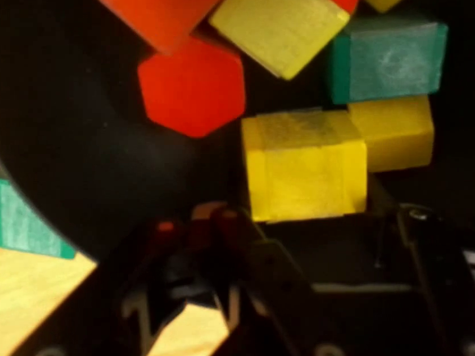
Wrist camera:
The camera sees the yellow block at (306, 181) at a depth of 14.0cm.
The width across the green block at (394, 62) works out to 3.8cm.
